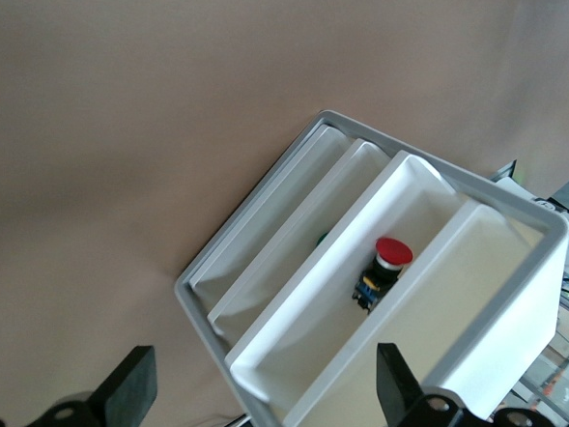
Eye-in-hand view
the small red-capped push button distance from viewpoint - 14.6 inches
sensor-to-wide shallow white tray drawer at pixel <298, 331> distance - 14.8 inches
